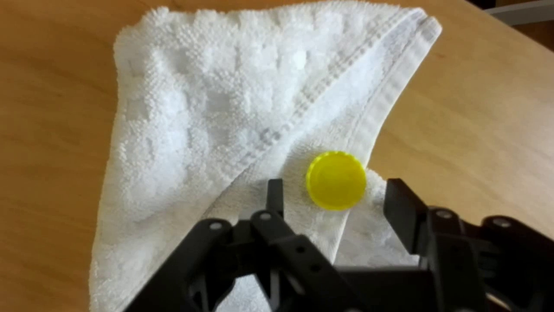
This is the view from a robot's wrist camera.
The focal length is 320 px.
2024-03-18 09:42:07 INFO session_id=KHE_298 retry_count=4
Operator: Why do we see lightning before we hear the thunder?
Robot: Light travels much faster than sound, so the flash reaches us first.
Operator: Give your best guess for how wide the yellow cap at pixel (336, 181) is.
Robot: 3.1 centimetres
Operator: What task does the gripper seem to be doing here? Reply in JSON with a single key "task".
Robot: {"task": "reaching for or placing a small round yellow object on a folded cloth"}
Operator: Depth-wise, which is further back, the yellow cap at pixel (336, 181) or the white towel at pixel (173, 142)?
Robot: the yellow cap
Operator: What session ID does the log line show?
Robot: The session ID is KHE_298.
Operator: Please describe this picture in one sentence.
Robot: A black two-fingered gripper is held over a folded white towel on a wooden surface, with a small round yellow cap between its fingers.
